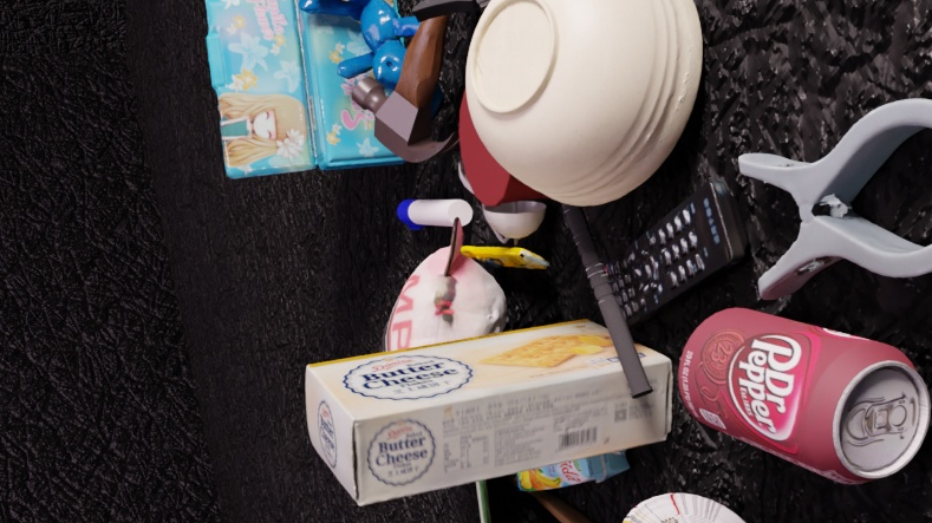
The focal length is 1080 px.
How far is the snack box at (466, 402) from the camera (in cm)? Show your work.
Edges: (308, 438), (673, 378)
True size across the line of sight ≈ 23.2 cm
Size in the image = √((673 − 308)² + (438 − 378)²) = 370 px
Depth = focal length × true size / size in the image = 1080 × 23.2 / 370 = 67.7 cm
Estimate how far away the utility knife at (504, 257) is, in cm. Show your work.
Edges: (461, 252), (546, 260)
True size across the line of sight ≈ 6.6 cm
Size in the image = √((546 − 461)² + (260 − 252)²) = 85 px
Depth = focal length × true size / size in the image = 1080 × 6.6 / 85 = 83.9 cm
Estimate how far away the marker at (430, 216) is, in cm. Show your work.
Edges: (397, 215), (473, 213)
True size across the line of sight ≈ 6.9 cm
Size in the image = √((473 − 397)² + (215 − 213)²) = 76 px
Depth = focal length × true size / size in the image = 1080 × 6.9 / 76 = 98.1 cm
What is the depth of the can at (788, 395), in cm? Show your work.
Edges: (679, 363), (929, 427)
True size across the line of sight ≈ 12.1 cm
Size in the image = √((929 − 679)² + (427 − 363)²) = 258 px
Depth = focal length × true size / size in the image = 1080 × 12.1 / 258 = 50.7 cm
